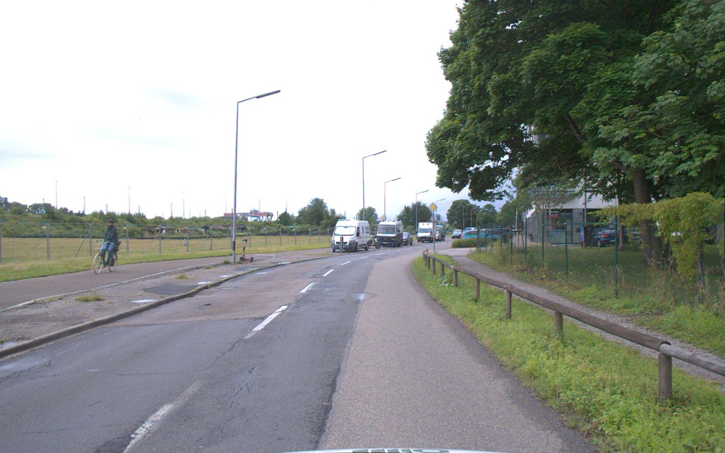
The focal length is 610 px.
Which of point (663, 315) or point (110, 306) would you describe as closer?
point (663, 315)

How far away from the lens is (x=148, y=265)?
1079 inches

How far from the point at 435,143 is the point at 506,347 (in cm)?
1797

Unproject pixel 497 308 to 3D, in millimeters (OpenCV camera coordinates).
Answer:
(2364, 1509, 11194)

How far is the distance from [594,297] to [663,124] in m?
4.17

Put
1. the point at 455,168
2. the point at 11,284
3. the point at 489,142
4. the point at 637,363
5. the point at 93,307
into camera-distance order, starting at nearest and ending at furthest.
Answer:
the point at 637,363, the point at 93,307, the point at 11,284, the point at 489,142, the point at 455,168

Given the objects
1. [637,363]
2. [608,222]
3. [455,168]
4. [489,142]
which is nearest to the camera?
[637,363]

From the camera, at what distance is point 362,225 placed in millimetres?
50863

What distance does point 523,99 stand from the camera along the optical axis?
823 inches

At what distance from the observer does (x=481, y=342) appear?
8.24 meters

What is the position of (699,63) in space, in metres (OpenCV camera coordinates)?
(7.11, -3.26, 13.09)

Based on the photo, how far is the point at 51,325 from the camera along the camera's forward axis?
35.2ft

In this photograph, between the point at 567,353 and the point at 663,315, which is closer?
the point at 567,353

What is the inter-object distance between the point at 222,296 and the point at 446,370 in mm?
11524

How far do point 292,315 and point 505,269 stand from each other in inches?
493

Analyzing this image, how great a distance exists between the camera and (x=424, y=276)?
18.9 m

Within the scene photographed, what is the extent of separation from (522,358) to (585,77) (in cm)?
1122

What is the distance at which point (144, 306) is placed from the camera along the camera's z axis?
44.8ft

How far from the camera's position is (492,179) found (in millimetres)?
27431

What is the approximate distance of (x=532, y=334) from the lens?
300 inches

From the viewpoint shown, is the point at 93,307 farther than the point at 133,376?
Yes

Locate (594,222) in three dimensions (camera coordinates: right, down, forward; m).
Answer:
(4.93, 0.00, 13.32)

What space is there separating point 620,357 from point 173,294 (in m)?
12.9
